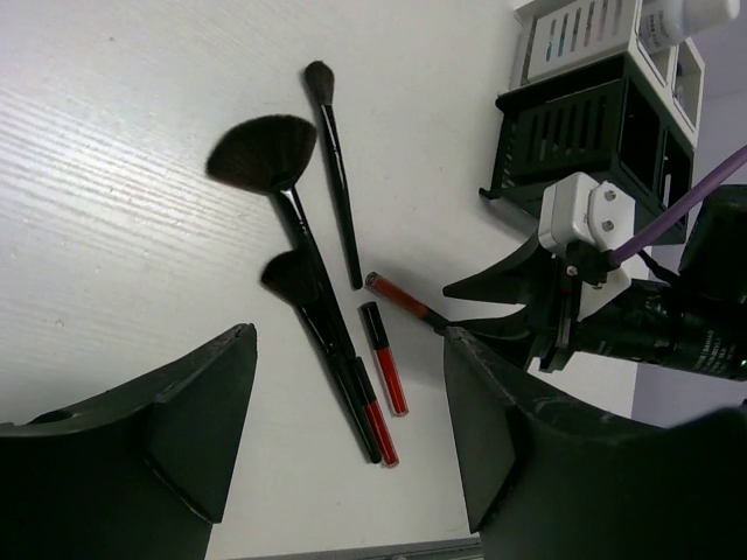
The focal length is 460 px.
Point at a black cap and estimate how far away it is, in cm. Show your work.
Pixel: (369, 309)
Edge pixels: (367, 304), (380, 347)
Span in pixels = sqrt((380 - 367)**2 + (347 - 304)**2) = 45 px
Physical span ~ 3.8 cm
Depth = focal length * physical span / span in pixels = 460 * 3.8 / 45 = 38.8 cm
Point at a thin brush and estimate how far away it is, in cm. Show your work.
Pixel: (320, 78)
Edge pixels: (315, 61), (359, 257)
Span in pixels = sqrt((359 - 315)**2 + (257 - 61)**2) = 201 px
Physical span ~ 14.9 cm
Depth = focal length * physical span / span in pixels = 460 * 14.9 / 201 = 34.1 cm
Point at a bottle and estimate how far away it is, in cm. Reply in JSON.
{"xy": [670, 22], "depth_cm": 40.7}
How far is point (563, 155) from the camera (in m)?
0.412
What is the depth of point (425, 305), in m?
0.413
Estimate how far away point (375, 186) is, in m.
0.380
